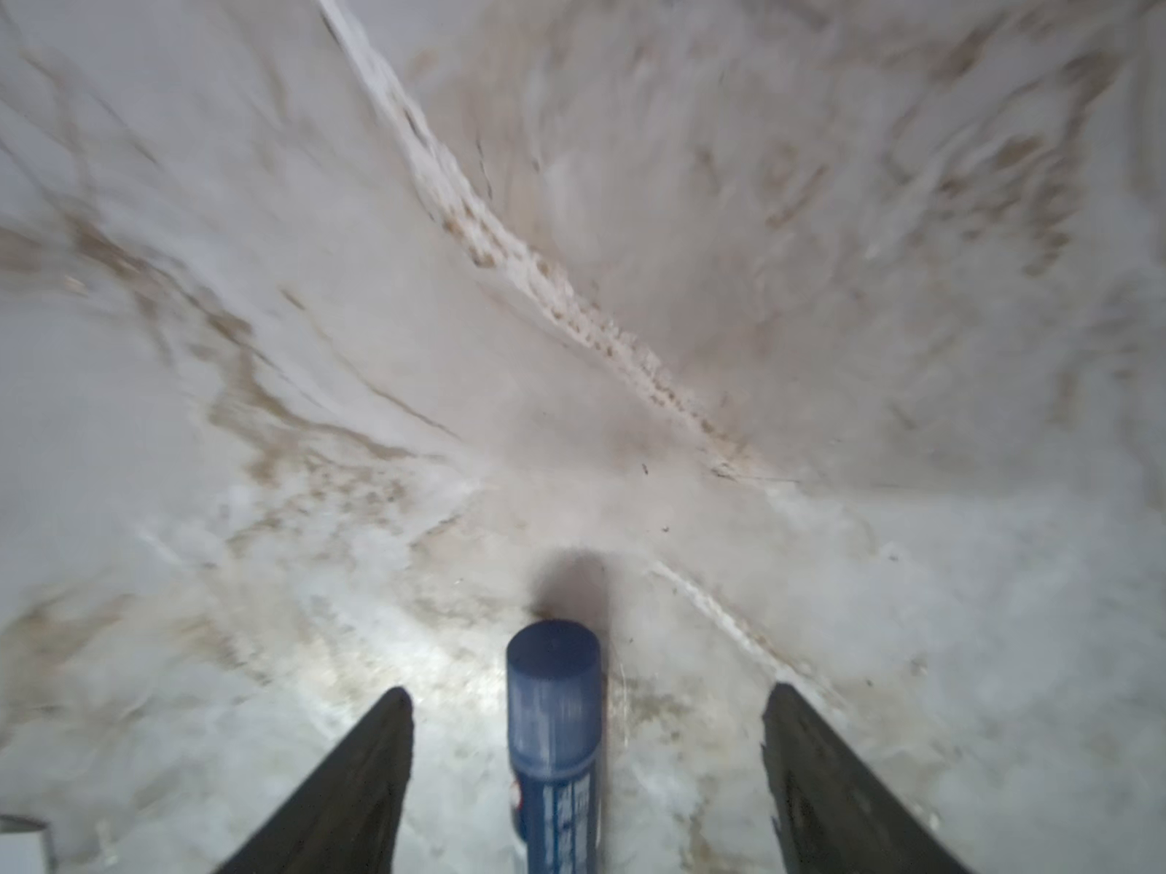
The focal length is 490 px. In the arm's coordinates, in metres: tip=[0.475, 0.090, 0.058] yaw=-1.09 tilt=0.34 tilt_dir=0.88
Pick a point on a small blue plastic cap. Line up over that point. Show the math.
Small blue plastic cap: pixel (554, 650)
Where the gripper would land: (606, 596)
Error right in the picture ~ -0.012 m
Error up in the picture ~ -0.008 m
Picture right, in the arm's axes = (cos(yaw), sin(yaw)) = (cos(-1.09), sin(-1.09)) = (0.462, -0.887)
Picture up, in the arm's axes = (-sin(yaw), cos(yaw)) = (0.887, 0.462)
Move = error right * picture right + error up * picture up = -0.012 * (0.462, -0.887) + (-0.008) * (0.887, 0.462) = (-0.013, 0.007) m
Goal = tip + move = (0.475, 0.090) + (-0.013, 0.007) = (0.462, 0.097) m
Distance to move = sqrt((-0.013)**2 + 0.007**2) = 0.015 m
Lined up before the move (within 0.02 m)? 0.015 < 0.02, so yes
